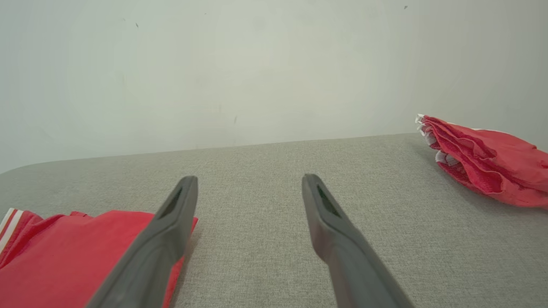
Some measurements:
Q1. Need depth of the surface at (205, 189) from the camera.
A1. 346 mm

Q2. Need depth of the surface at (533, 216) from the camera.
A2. 263 mm

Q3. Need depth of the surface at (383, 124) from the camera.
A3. 638 mm

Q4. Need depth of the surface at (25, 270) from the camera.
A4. 215 mm

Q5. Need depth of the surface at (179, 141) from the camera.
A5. 694 mm

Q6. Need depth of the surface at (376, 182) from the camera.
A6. 332 mm

